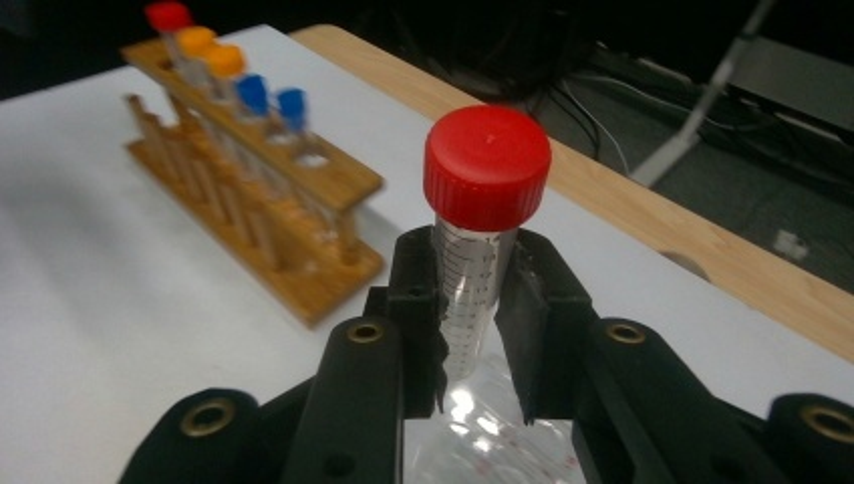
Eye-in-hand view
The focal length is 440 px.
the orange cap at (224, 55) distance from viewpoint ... 9.8 inches
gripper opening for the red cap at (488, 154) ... 0.6 inches
